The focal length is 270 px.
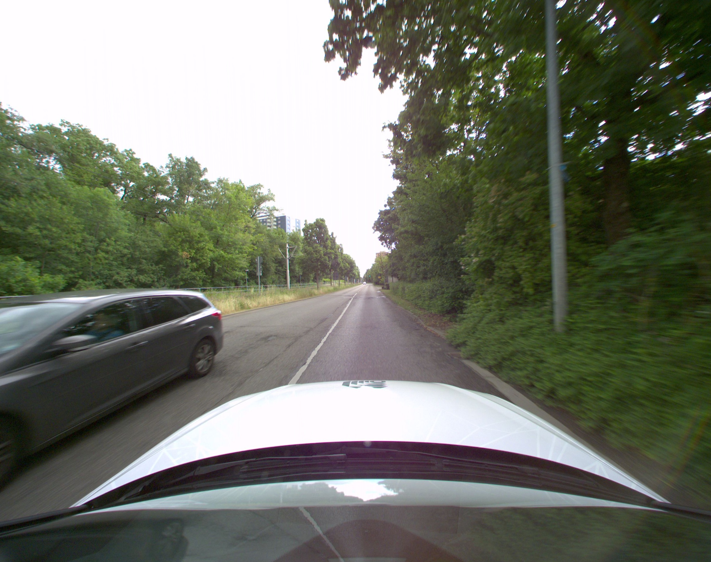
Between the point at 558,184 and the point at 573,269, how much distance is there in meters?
1.59

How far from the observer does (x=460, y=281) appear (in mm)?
9849

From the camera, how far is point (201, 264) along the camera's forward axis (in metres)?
34.6

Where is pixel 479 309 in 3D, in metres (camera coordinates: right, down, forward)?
(2.60, 0.65, 5.82)

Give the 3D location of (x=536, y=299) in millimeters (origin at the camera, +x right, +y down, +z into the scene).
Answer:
(3403, 391, 5147)

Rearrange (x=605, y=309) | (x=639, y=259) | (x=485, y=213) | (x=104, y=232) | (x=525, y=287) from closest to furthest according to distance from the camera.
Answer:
(x=639, y=259) → (x=605, y=309) → (x=525, y=287) → (x=485, y=213) → (x=104, y=232)

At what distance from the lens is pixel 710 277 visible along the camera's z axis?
97.5 inches

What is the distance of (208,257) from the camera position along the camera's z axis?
34079mm

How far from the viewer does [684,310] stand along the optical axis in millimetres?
2486

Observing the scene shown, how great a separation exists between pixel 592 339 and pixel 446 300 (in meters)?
6.29

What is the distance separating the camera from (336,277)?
182 feet

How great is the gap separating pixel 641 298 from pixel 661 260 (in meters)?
0.57

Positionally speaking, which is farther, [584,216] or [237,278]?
[237,278]

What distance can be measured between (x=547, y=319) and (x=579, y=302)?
557 millimetres

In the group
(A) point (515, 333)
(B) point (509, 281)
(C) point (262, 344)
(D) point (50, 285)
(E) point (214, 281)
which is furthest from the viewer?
(E) point (214, 281)

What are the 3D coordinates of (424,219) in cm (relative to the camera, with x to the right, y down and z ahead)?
(261, -241, 1085)

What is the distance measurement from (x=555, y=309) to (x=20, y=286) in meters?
32.4

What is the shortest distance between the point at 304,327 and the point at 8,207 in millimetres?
32343

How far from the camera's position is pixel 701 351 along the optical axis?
7.56 feet

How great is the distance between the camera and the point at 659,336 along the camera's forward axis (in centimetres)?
279

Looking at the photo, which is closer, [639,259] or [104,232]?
[639,259]

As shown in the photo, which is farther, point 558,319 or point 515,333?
point 515,333

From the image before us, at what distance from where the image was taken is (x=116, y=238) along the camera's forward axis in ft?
89.6
